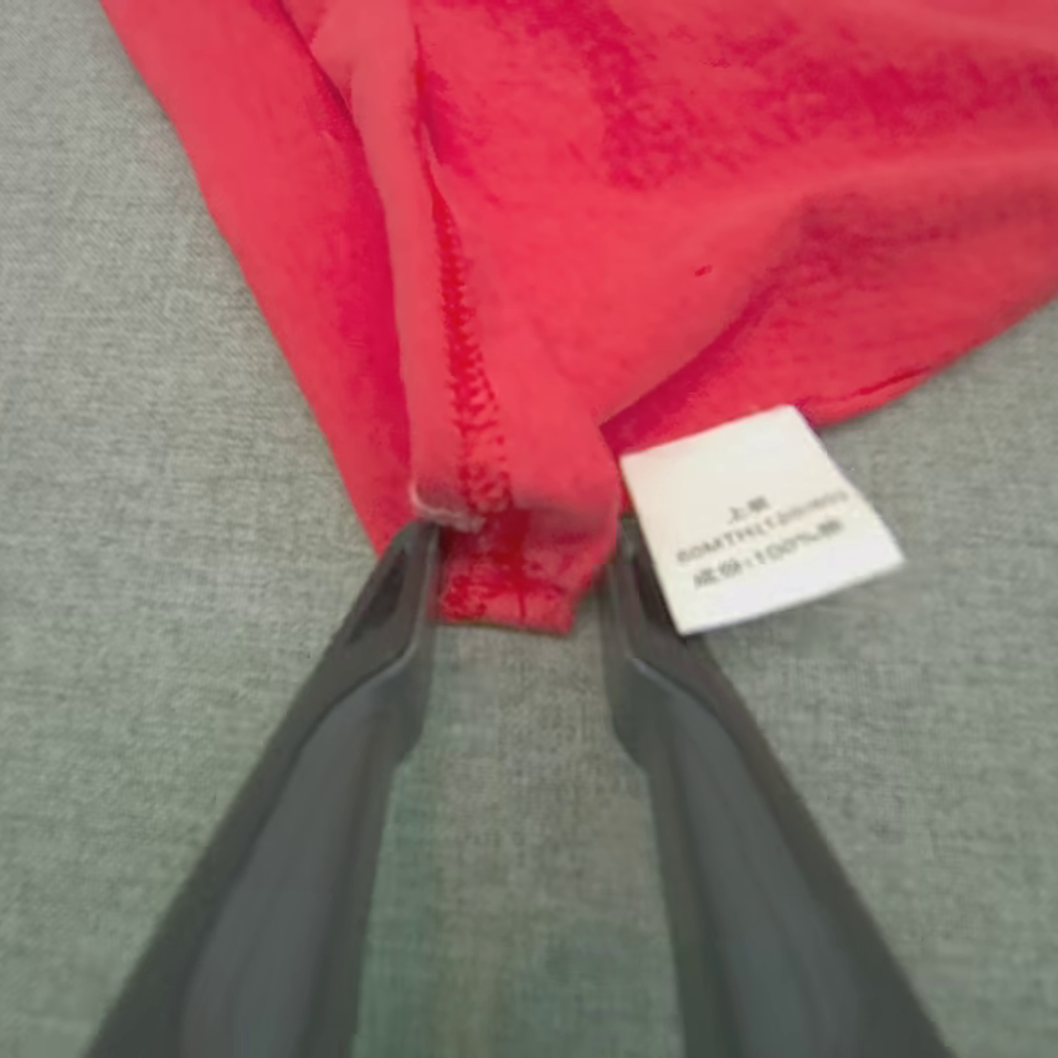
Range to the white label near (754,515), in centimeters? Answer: 9.4
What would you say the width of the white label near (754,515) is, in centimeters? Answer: 2.8
